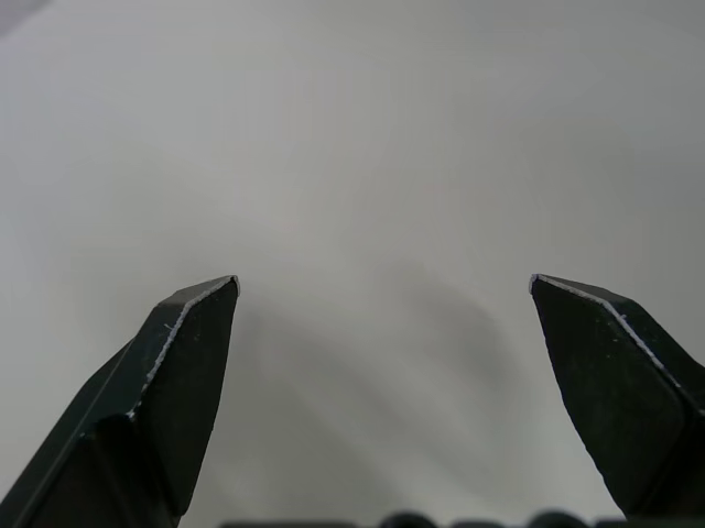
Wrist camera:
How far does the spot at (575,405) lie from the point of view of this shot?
I'd estimate 8 cm.
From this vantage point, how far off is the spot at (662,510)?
6 cm.
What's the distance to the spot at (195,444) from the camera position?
The depth is 7 cm.
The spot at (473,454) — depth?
The depth is 11 cm.
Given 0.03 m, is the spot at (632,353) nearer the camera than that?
No.
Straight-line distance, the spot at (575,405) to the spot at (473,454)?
That's roughly 3 cm.
